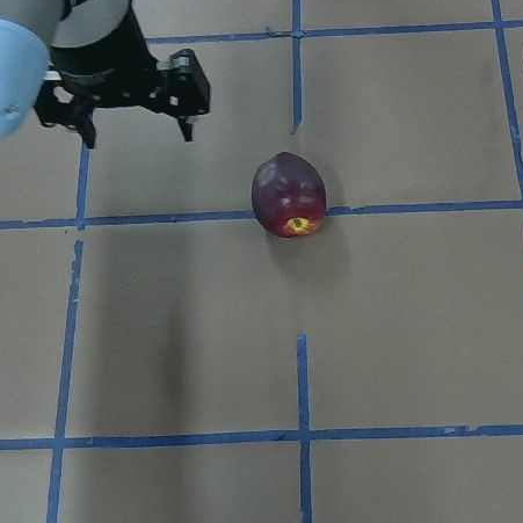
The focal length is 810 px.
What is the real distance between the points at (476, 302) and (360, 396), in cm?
15.5
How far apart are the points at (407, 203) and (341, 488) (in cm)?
30.5
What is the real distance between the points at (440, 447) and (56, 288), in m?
0.428
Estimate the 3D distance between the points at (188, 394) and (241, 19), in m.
0.465
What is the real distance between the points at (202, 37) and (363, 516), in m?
0.579
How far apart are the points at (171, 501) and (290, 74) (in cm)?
49.3
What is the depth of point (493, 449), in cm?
77.0
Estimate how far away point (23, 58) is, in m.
0.449
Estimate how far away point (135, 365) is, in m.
0.825
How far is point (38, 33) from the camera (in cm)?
46.0
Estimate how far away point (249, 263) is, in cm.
86.2
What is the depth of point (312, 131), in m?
0.921
